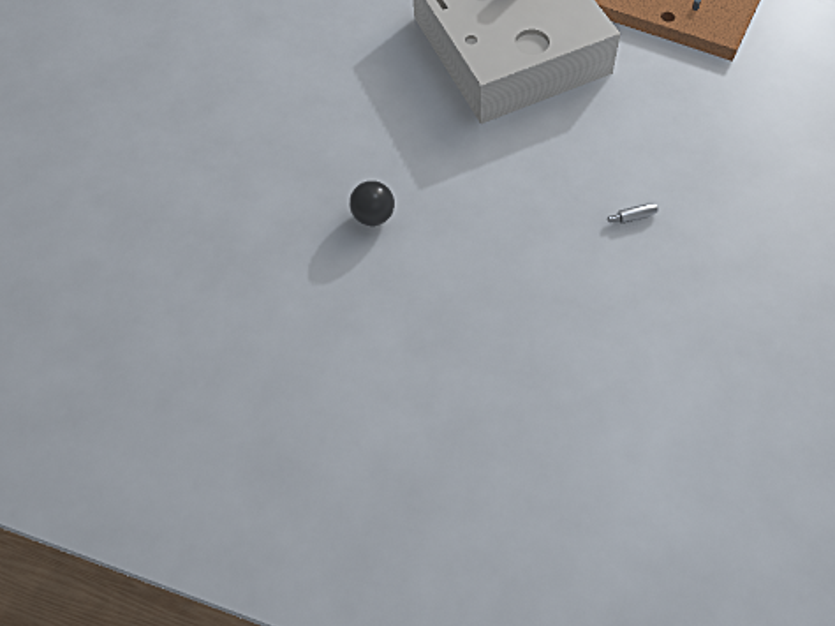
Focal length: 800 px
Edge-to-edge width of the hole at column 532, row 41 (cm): 3.2
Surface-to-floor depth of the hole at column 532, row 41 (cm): 0.6
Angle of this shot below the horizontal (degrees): 62
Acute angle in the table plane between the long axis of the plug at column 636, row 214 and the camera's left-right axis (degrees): 13
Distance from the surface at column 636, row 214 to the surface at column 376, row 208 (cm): 22.1
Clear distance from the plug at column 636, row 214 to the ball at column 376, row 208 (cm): 18.2
